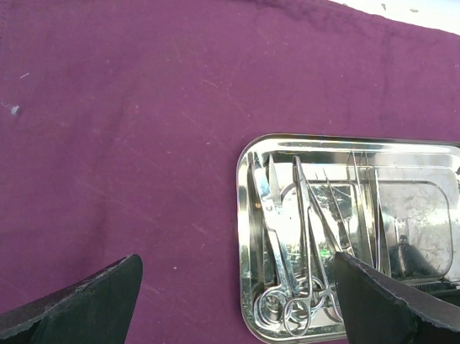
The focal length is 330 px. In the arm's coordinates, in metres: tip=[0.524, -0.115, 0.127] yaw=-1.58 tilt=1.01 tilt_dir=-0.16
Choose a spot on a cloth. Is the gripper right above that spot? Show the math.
Cloth: at (124, 106)
Where the gripper would land: (211, 255)
Offset right in the picture ≈ -0.069 m
Offset up in the picture ≈ 0.111 m
Picture right, in the arm's axes = (cos(yaw), sin(yaw)) = (cos(-1.58), sin(-1.58)) = (-0.009, -1.000)
Picture up, in the arm's axes = (-sin(yaw), cos(yaw)) = (1.000, -0.009)
Move = offset right * picture right + offset up * picture up = -0.069 * (-0.009, -1.000) + 0.111 * (1.000, -0.009) = (0.112, 0.068) m
Goal = tip + move = (0.524, -0.115) + (0.112, 0.068) = (0.636, -0.047) m
Distance to move = sqrt(0.112^2 + 0.068^2) = 0.131 m
Lined up (within 0.02 m)? 0.131 >= 0.02, so no
